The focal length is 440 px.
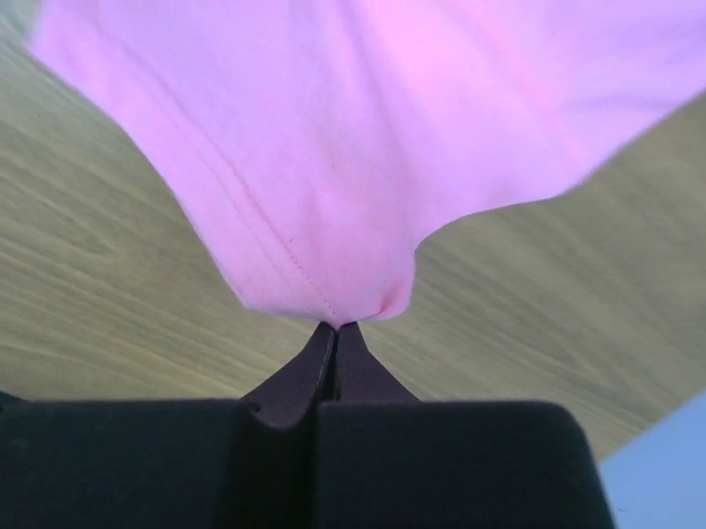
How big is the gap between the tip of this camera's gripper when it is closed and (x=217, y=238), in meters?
0.07

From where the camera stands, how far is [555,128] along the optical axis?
0.18 metres

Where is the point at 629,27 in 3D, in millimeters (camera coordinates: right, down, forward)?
(106, -93, 167)

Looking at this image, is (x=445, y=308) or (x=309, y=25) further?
(x=445, y=308)

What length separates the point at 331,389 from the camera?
3.62 inches

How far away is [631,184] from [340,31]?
0.503 ft

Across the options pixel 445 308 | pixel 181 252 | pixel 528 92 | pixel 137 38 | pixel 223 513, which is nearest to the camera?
pixel 223 513

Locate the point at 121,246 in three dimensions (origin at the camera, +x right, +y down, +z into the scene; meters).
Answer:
(-0.107, -0.010, 0.199)

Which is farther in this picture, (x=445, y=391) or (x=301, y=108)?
(x=445, y=391)

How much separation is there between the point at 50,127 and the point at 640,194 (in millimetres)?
263

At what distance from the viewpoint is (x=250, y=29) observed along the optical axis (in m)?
0.16

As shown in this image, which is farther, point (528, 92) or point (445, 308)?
point (445, 308)

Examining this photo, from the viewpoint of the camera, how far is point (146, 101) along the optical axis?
0.17 m

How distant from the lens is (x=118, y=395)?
24.4 centimetres

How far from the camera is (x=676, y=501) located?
11.26 inches

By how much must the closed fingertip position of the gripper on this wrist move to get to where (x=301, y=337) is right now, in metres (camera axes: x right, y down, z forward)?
(-0.024, 0.018, 0.085)

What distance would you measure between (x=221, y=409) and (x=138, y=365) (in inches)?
9.07

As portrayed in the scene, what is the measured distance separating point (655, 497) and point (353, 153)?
312mm

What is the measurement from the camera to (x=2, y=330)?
216 mm

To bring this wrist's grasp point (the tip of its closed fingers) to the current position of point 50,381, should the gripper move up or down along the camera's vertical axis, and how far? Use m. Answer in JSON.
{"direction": "down", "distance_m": 0.043}

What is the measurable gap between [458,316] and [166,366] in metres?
0.16

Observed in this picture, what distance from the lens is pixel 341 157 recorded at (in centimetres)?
18.0

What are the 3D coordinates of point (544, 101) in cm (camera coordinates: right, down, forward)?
(7.8, -6.8, 17.8)

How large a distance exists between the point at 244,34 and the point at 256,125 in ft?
0.10

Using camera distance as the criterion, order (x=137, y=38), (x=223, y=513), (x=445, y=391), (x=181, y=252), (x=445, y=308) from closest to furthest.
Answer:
(x=223, y=513) < (x=137, y=38) < (x=181, y=252) < (x=445, y=308) < (x=445, y=391)

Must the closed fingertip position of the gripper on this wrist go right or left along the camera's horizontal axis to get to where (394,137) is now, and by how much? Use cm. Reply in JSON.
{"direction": "right", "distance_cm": 2.2}

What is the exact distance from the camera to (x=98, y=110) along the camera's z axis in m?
0.17
